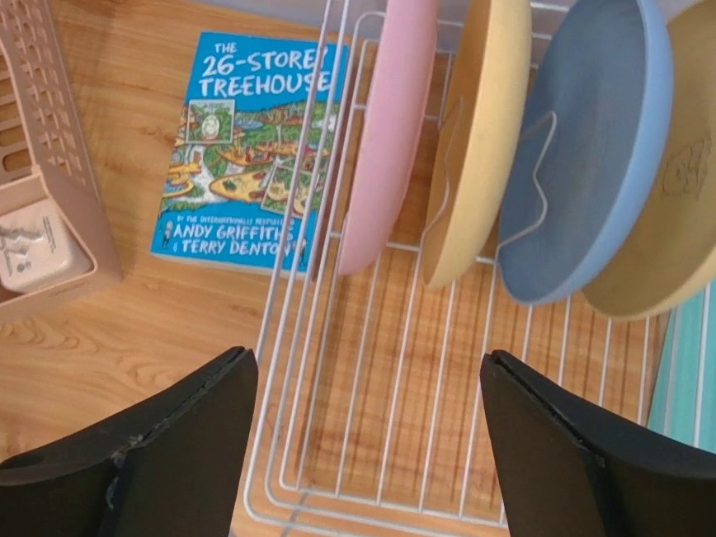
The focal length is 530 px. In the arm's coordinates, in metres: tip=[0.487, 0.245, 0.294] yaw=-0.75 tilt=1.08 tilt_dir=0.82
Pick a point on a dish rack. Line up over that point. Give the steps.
Dish rack: pixel (370, 479)
Going straight down, the gripper lands at: (368, 386)
Gap right in the image ≈ 0.002 m
Gap up in the image ≈ -0.071 m
Image right, in the arm's axes = (cos(yaw), sin(yaw)) = (cos(-0.75), sin(-0.75)) = (0.732, -0.682)
Image up, in the arm's axes = (-sin(yaw), cos(yaw)) = (0.682, 0.732)
Move = gap right * image right + gap up * image up = 0.002 * (0.732, -0.682) + (-0.071) * (0.682, 0.732) = (-0.047, -0.053) m
New position = tip + move = (0.487, 0.245) + (-0.047, -0.053) = (0.440, 0.192) m
Length of the move = sqrt((-0.047)^2 + (-0.053)^2) = 0.071 m
Lined up before the move (within 0.02 m)? 0.071 >= 0.02, so no
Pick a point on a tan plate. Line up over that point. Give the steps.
Tan plate: pixel (488, 89)
Going straight down, the gripper lands at: (368, 386)
Gap right in the image ≈ 0.055 m
Gap up in the image ≈ 0.125 m
Image right, in the arm's axes = (cos(yaw), sin(yaw)) = (cos(-0.75), sin(-0.75)) = (0.732, -0.682)
Image up, in the arm's axes = (-sin(yaw), cos(yaw)) = (0.682, 0.732)
Move = gap right * image right + gap up * image up = 0.055 * (0.732, -0.682) + 0.125 * (0.682, 0.732) = (0.126, 0.054) m
New position = tip + move = (0.487, 0.245) + (0.126, 0.054) = (0.613, 0.299) m
Length of the move = sqrt(0.126^2 + 0.054^2) = 0.137 m
Lined up before the move (within 0.02 m)? 0.137 >= 0.02, so no
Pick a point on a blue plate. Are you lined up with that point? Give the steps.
Blue plate: pixel (605, 71)
Going straight down, the gripper lands at: (368, 386)
Gap right in the image ≈ 0.133 m
Gap up in the image ≈ 0.168 m
Image right, in the arm's axes = (cos(yaw), sin(yaw)) = (cos(-0.75), sin(-0.75)) = (0.732, -0.682)
Image up, in the arm's axes = (-sin(yaw), cos(yaw)) = (0.682, 0.732)
Move = gap right * image right + gap up * image up = 0.133 * (0.732, -0.682) + 0.168 * (0.682, 0.732) = (0.212, 0.032) m
New position = tip + move = (0.487, 0.245) + (0.212, 0.032) = (0.699, 0.277) m
Length of the move = sqrt(0.212^2 + 0.032^2) = 0.214 m
Lined up (within 0.02 m)? 0.214 >= 0.02, so no
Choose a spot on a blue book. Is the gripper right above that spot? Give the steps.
Blue book: pixel (231, 170)
Going straight down, the gripper lands at: (368, 386)
Gap right in the image ≈ -0.109 m
Gap up in the image ≈ 0.170 m
Image right, in the arm's axes = (cos(yaw), sin(yaw)) = (cos(-0.75), sin(-0.75)) = (0.732, -0.682)
Image up, in the arm's axes = (-sin(yaw), cos(yaw)) = (0.682, 0.732)
Move = gap right * image right + gap up * image up = -0.109 * (0.732, -0.682) + 0.170 * (0.682, 0.732) = (0.036, 0.199) m
New position = tip + move = (0.487, 0.245) + (0.036, 0.199) = (0.523, 0.444) m
Length of the move = sqrt(0.036^2 + 0.199^2) = 0.202 m
Lined up (within 0.02 m)? 0.202 >= 0.02, so no
